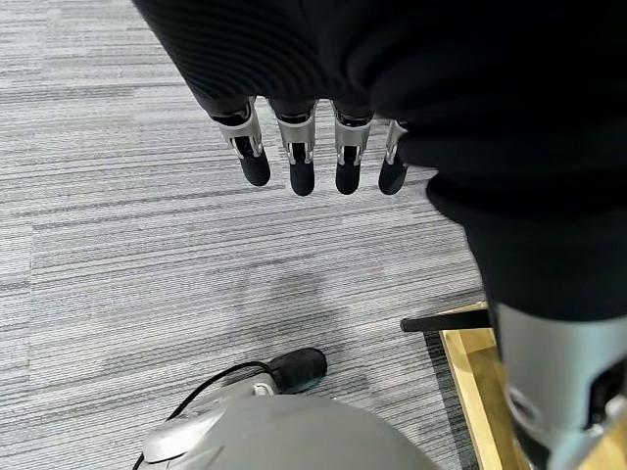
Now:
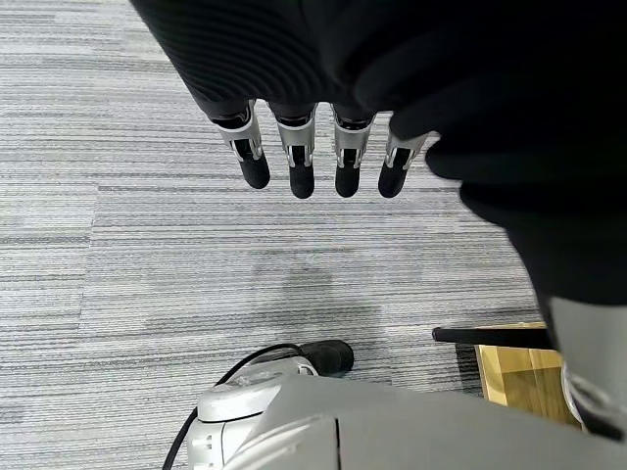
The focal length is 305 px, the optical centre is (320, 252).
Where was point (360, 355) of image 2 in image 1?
[332, 359]
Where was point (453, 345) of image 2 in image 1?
[421, 333]
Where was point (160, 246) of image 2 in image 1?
[107, 280]
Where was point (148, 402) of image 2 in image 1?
[116, 446]
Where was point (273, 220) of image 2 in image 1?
[228, 237]
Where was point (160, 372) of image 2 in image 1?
[125, 412]
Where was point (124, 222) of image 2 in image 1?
[66, 260]
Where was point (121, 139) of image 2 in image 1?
[53, 173]
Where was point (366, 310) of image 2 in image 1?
[334, 313]
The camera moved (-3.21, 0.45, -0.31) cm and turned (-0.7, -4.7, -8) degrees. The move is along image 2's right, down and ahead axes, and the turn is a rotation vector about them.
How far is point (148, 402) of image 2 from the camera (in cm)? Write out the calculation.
Same point in image 1: (116, 446)
Lens distortion: small
Without the rotation = (116, 446) rotated by (0.7, 4.7, 8) degrees = (129, 404)
Parallax in x = 129 - 148 = -19 px
Pixels from centre = 129 - 320 = -191 px
Depth = (focal length * move right - pixels from centre * move ahead) / parallax = (305 * (-3.21) - (-191) * (-0.31)) / (-19) = (-979.05 - 59.21) / (-19) = -1038.26 / (-19) = 54.6 cm
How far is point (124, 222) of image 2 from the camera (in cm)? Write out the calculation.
Same point in image 1: (66, 260)
Lens distortion: small
Without the rotation = (66, 260) rotated by (0.7, 4.7, 8) degrees = (107, 224)
Parallax in x = 107 - 124 = -17 px
Pixels from centre = 107 - 320 = -213 px
Depth = (focal length * move right - pixels from centre * move ahead) / parallax = (305 * (-3.21) - (-213) * (-0.31)) / (-17) = (-979.05 - 66.03) / (-17) = -1045.08 / (-17) = 61.5 cm
